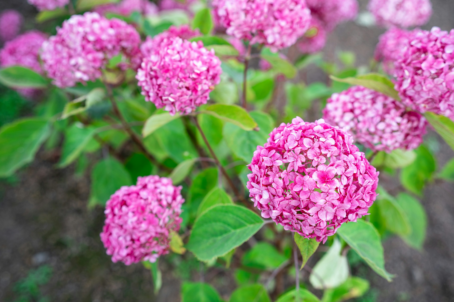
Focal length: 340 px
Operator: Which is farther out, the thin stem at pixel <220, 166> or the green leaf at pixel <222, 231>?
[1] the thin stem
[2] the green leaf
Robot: 1
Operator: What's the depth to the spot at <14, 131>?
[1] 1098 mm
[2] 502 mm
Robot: 2
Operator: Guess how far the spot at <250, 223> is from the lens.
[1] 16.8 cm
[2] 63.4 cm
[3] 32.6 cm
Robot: 3
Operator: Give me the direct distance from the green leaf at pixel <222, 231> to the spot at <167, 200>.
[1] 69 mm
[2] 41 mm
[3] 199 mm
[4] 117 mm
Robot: 1
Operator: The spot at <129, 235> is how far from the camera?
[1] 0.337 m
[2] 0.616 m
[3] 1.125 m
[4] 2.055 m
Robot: 1
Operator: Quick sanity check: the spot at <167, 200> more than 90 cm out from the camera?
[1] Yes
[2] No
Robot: 2
